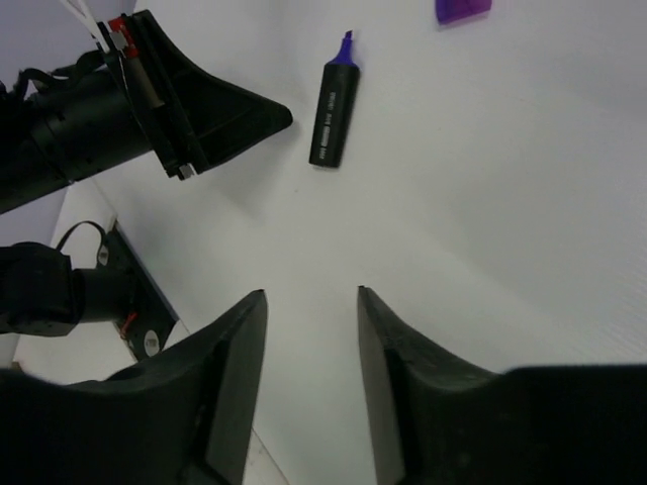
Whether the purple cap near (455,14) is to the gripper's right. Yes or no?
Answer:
yes
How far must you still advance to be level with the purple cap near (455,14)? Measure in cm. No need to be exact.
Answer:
Around 18 centimeters to go.
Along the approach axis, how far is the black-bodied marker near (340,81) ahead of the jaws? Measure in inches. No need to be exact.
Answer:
The black-bodied marker near (340,81): 7 inches.
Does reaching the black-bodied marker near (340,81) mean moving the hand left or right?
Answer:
For the black-bodied marker near (340,81), it's right.
